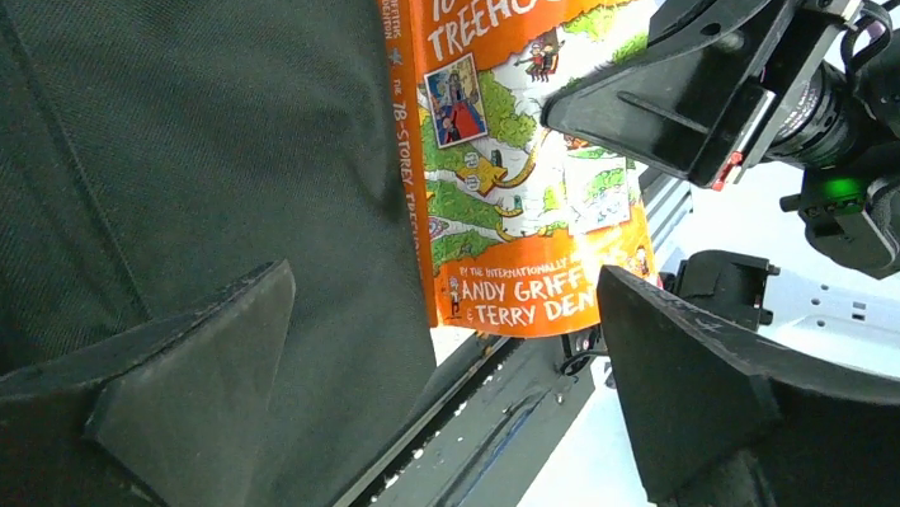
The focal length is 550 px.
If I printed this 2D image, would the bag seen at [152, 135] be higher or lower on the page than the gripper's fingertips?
higher

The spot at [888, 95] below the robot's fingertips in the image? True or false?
false

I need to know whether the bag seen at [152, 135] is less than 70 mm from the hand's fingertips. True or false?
false

